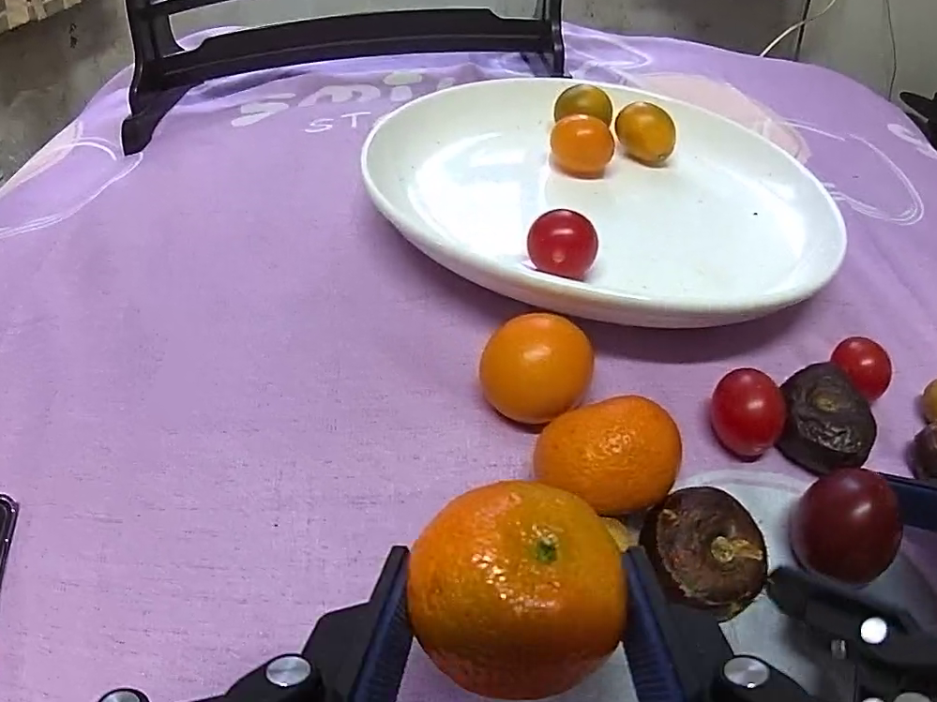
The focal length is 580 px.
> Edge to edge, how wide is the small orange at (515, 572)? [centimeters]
4.2
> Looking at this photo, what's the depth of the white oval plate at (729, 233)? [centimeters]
28.8
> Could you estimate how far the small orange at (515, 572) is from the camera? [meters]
0.099
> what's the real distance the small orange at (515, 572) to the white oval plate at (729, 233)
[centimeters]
25.7
